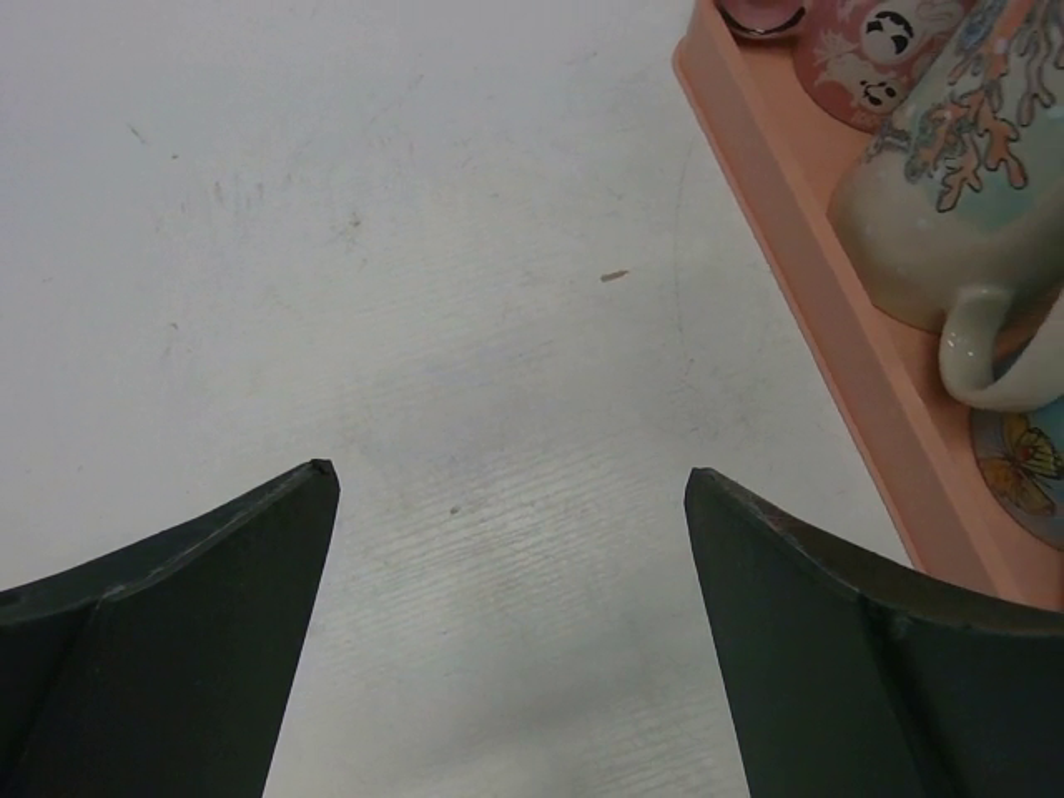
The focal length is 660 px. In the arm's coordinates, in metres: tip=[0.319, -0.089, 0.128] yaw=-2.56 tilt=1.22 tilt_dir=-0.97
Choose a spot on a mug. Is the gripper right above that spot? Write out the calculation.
Mug: pixel (948, 211)
Where the gripper would land: (537, 546)
Gap right in the picture ≈ 0.136 m
Gap up in the picture ≈ 0.096 m
Picture right, in the arm's axes = (cos(yaw), sin(yaw)) = (cos(-2.56), sin(-2.56)) = (-0.836, -0.549)
Picture up, in the arm's axes = (-sin(yaw), cos(yaw)) = (0.549, -0.836)
Move = gap right * picture right + gap up * picture up = 0.136 * (-0.836, -0.549) + 0.096 * (0.549, -0.836) = (-0.061, -0.155) m
Target = tip + move = (0.319, -0.089) + (-0.061, -0.155) = (0.258, -0.244) m
Distance to move = sqrt((-0.061)^2 + (-0.155)^2) = 0.167 m
Lined up (within 0.02 m)? 0.167 >= 0.02, so no
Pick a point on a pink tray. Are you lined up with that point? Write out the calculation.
Pink tray: pixel (785, 153)
Where the gripper would land: (537, 546)
Gap right in the picture ≈ 0.101 m
Gap up in the picture ≈ 0.150 m
Picture right, in the arm's axes = (cos(yaw), sin(yaw)) = (cos(-2.56), sin(-2.56)) = (-0.836, -0.549)
Picture up, in the arm's axes = (-sin(yaw), cos(yaw)) = (0.549, -0.836)
Move = gap right * picture right + gap up * picture up = 0.101 * (-0.836, -0.549) + 0.150 * (0.549, -0.836) = (-0.002, -0.181) m
Target = tip + move = (0.319, -0.089) + (-0.002, -0.181) = (0.317, -0.270) m
Distance to move = sqrt((-0.002)^2 + (-0.181)^2) = 0.181 m
Lined up (within 0.02 m)? 0.181 >= 0.02, so no
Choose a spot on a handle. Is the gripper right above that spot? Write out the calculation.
Handle: pixel (1033, 383)
Where the gripper would land: (537, 546)
Gap right in the picture ≈ 0.151 m
Gap up in the picture ≈ 0.038 m
Picture right, in the arm's axes = (cos(yaw), sin(yaw)) = (cos(-2.56), sin(-2.56)) = (-0.836, -0.549)
Picture up, in the arm's axes = (-sin(yaw), cos(yaw)) = (0.549, -0.836)
Move = gap right * picture right + gap up * picture up = 0.151 * (-0.836, -0.549) + 0.038 * (0.549, -0.836) = (-0.105, -0.115) m
Target = tip + move = (0.319, -0.089) + (-0.105, -0.115) = (0.214, -0.204) m
Distance to move = sqrt((-0.105)^2 + (-0.115)^2) = 0.156 m
Lined up (within 0.02 m)? 0.156 >= 0.02, so no
